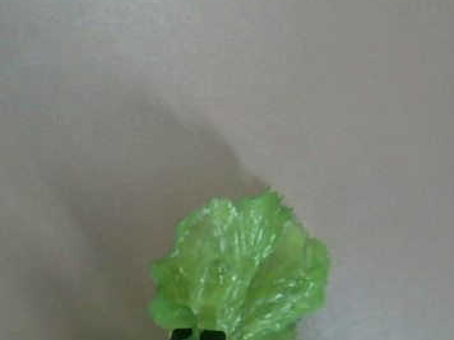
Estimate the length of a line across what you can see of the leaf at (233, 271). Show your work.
True size ≈ 5.6 cm
Opposite edges: (175, 232), (301, 318)
Apparent size = √((301 − 175)² + (318 − 232)²) = 153 px
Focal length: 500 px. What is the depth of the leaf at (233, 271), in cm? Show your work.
Depth = focal length × true size / apparent size = 500 × 5.6 / 153 = 18.3 cm
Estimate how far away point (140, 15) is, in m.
0.194
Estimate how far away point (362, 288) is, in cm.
23.1
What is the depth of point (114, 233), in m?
0.207
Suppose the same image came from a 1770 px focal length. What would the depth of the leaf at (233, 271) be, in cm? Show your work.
Depth = focal length × true size / apparent size = 1770 × 5.6 / 153 = 64.8 cm
